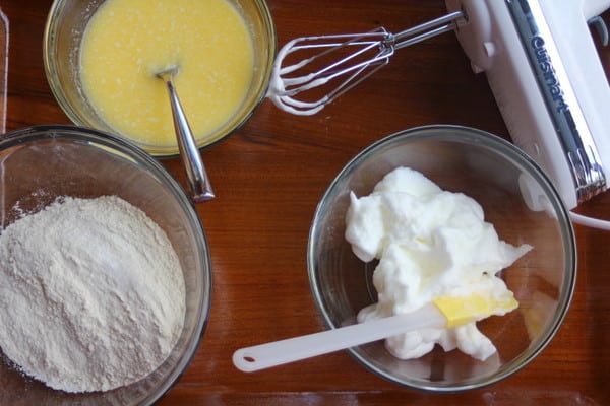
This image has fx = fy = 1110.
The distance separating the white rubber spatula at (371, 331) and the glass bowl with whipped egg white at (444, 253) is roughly 9.1cm.
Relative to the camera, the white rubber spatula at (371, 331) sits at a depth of 88.1cm.
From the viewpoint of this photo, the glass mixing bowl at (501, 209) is 97.8cm away.
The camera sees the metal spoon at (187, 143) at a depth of 93.0cm.
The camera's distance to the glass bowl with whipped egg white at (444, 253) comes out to 90.8cm.
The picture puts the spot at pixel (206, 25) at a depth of 99.3cm.
